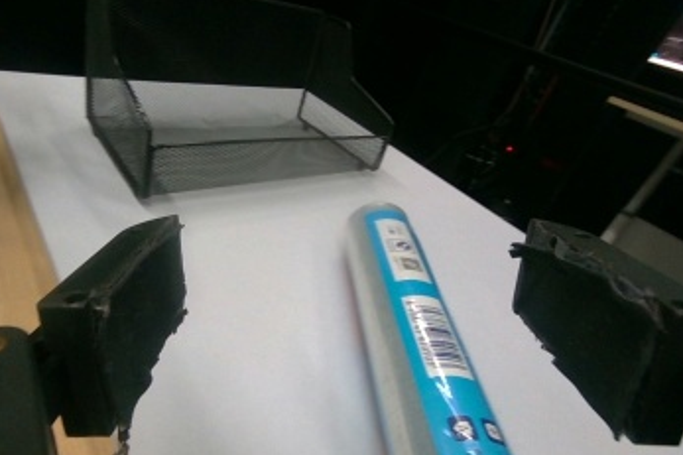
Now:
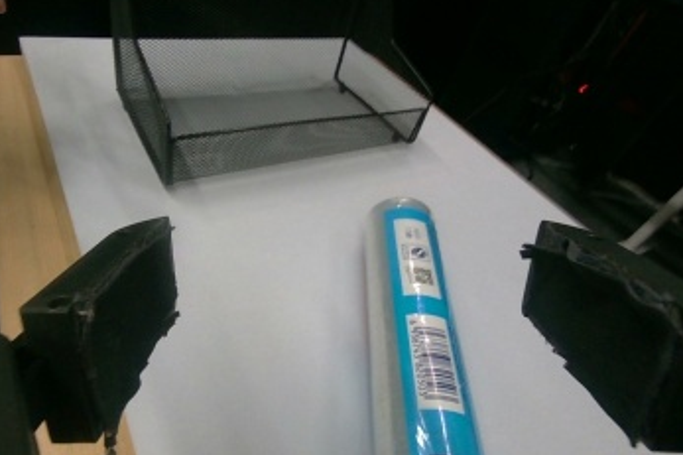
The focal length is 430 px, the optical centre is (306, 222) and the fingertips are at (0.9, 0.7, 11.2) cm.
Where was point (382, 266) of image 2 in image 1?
[369, 261]
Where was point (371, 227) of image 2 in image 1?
[350, 233]
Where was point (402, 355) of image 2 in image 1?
[403, 332]
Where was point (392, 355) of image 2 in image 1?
[392, 335]
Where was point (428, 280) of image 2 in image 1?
[416, 268]
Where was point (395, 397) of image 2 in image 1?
[401, 372]
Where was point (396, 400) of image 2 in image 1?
[404, 374]
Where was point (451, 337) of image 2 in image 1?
[447, 317]
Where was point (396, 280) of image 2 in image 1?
[386, 269]
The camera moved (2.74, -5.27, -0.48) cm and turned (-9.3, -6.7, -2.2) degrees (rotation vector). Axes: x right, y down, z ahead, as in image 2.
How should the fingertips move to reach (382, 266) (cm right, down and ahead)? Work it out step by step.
In image 1: (369, 261)
Lens distortion: small
Without the rotation = (369, 261) rotated by (9.3, 6.7, 2.2) degrees = (421, 195)
Shift in y = 195 - 266 = -71 px
Pixels from centre = 195 - 222 = -27 px
Depth = (focal length × move down - pixels from centre × move ahead) / shift = (430 × (-5.27) - (-27) × (-0.48)) / (-71) = (-2266.1 - 12.96) / (-71) = -2279.06 / (-71) = 32.1 cm
Right of the camera = (x - centre x) × depth / focal length = (382 - 306) × 32.1 / 430 = 5.7 cm
Down from the camera = (y - centre y) × depth / focal length = (266 - 222) × 32.1 / 430 = 3.3 cm
From the fingertips = (right, down, depth) - fingertips = (5.7, 3.3, 32.1) - (0.9, 0.7, 11.2) = (4.8, 2.6, 20.9) cm
Between the fingers? no
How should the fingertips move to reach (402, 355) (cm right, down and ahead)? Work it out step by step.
In image 1: (403, 332)
Lens distortion: small
Without the rotation = (403, 332) rotated by (9.3, 6.7, 2.2) degrees = (451, 267)
Shift in y = 267 - 355 = -88 px
Pixels from centre = 267 - 222 = 45 px
Depth = (focal length × move down - pixels from centre × move ahead) / shift = (430 × (-5.27) - 45 × (-0.48)) / (-88) = (-2266.1 - (-21.6)) / (-88) = -2244.5 / (-88) = 25.5 cm
Right of the camera = (x - centre x) × depth / focal length = (402 - 306) × 25.5 / 430 = 5.7 cm
Down from the camera = (y - centre y) × depth / focal length = (355 - 222) × 25.5 / 430 = 7.9 cm
From the fingertips = (right, down, depth) - fingertips = (5.7, 7.9, 25.5) - (0.9, 0.7, 11.2) = (4.8, 7.2, 14.3) cm
Between the fingers? no
